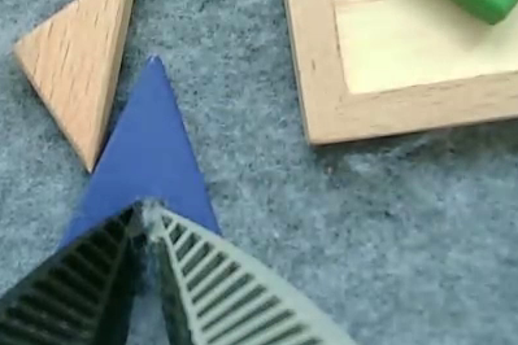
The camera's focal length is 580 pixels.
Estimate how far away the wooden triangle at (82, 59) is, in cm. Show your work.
Physical span: about 2.4 cm
Edge pixels: (15, 45), (120, 67)
Span in the image = sqrt((120 - 15)^2 + (67 - 45)^2) = 107 px
Depth = focal length * physical span / span in the image = 580 * 2.4 / 107 = 13.0 cm
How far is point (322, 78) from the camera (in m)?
0.12
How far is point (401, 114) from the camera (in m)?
0.12
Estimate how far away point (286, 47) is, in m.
0.13
